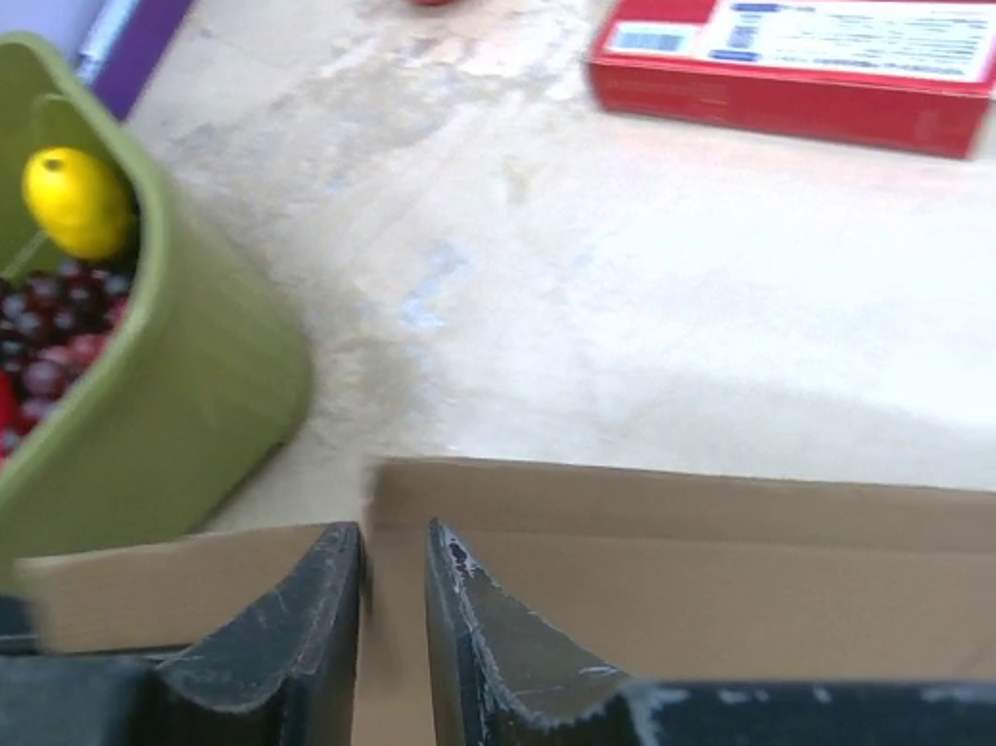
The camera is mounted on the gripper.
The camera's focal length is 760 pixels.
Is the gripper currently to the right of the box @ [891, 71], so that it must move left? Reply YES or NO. NO.
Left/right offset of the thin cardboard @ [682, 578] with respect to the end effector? 8.0 cm to the right.
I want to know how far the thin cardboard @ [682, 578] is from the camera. About 20.8 cm.
